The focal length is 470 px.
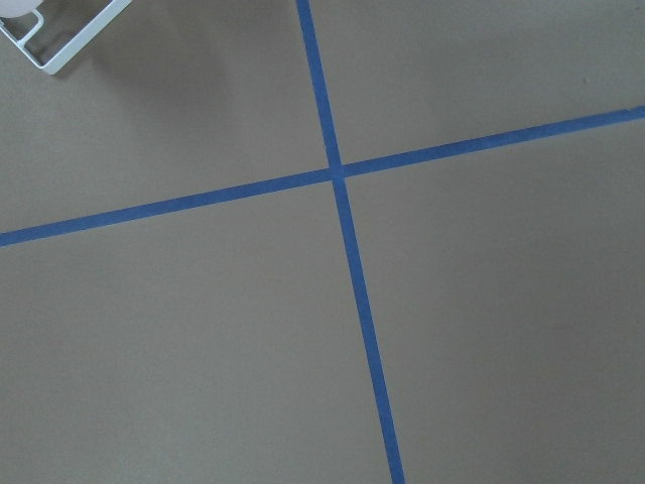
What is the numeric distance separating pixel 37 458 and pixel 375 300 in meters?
0.29

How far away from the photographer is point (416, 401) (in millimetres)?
364

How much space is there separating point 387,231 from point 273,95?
0.453 feet

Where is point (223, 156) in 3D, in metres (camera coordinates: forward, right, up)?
(0.365, -0.078, 0.068)

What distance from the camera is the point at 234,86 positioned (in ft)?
1.20

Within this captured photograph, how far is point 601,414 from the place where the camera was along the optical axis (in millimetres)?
363

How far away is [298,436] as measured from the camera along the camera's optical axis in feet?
1.20

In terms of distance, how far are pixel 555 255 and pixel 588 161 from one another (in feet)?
0.25

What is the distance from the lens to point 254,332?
365mm

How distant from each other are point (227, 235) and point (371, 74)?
6.62 inches

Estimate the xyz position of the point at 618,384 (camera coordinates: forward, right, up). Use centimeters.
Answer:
(36.3, 23.0, -10.9)

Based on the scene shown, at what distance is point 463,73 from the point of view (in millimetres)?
364

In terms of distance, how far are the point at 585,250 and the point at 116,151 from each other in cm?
37.2

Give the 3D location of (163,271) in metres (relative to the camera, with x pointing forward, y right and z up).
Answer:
(0.365, -0.124, -0.021)

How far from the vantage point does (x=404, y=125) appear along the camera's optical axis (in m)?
0.36

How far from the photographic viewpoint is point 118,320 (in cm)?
36.5

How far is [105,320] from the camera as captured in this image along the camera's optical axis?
1.199ft

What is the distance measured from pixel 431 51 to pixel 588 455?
1.104 feet
